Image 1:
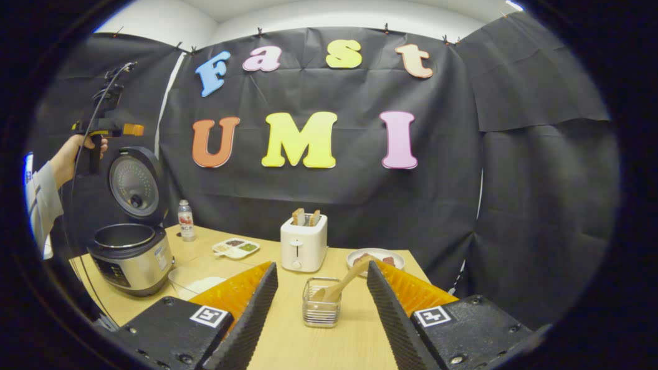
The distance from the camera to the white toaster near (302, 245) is 0.565 metres.
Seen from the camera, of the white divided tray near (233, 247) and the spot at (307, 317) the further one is the white divided tray near (233, 247).
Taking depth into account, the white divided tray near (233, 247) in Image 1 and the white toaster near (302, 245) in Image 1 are 0.340 metres apart.
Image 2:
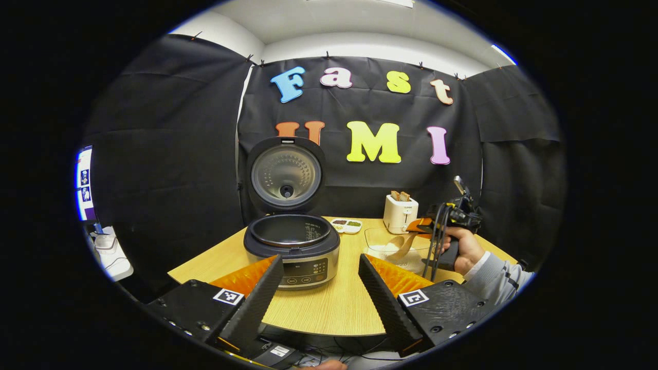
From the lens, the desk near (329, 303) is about 0.259 metres away.
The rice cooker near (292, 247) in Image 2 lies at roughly 0.299 metres from the camera.
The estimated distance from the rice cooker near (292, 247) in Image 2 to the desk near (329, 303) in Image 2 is 0.166 metres.
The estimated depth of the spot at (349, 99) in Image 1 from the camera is 0.926 metres.
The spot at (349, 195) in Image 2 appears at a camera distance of 0.954 metres.
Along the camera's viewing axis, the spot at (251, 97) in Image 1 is 0.956 metres out.
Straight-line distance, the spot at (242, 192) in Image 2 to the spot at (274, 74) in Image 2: 1.018 metres.
